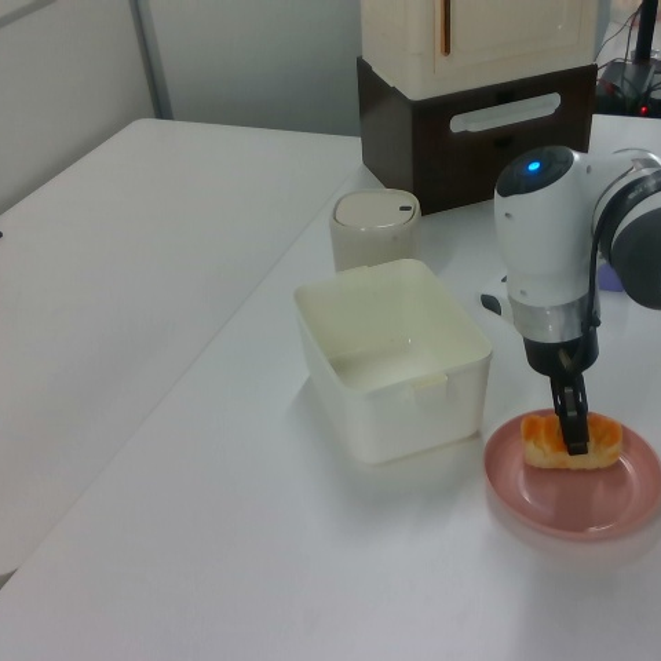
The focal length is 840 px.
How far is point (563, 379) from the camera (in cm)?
86.3
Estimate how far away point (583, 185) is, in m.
0.744
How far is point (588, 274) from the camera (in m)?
0.797
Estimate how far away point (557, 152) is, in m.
0.748
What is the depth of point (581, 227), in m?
0.756
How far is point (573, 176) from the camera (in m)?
0.731
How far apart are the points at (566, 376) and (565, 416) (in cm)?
4.1
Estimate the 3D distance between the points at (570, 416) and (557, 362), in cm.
5.8
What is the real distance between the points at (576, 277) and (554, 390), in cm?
16.0
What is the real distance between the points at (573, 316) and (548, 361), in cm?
6.8
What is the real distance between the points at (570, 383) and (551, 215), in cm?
20.9
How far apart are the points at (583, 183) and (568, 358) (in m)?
0.189
